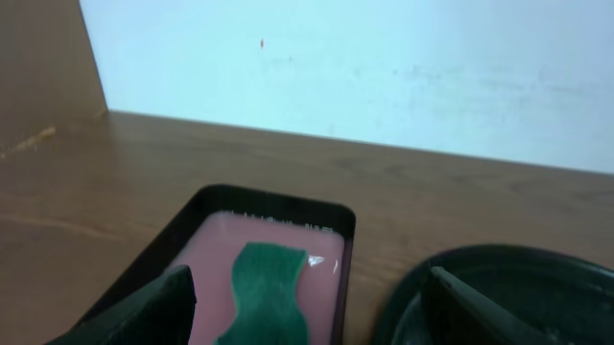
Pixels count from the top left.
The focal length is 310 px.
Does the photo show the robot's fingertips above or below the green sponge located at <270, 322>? above
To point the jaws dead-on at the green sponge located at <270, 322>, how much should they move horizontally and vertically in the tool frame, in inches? left 1.2, then down 5.5
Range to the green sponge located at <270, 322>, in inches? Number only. 9.5
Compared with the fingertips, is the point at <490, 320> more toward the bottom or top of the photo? bottom
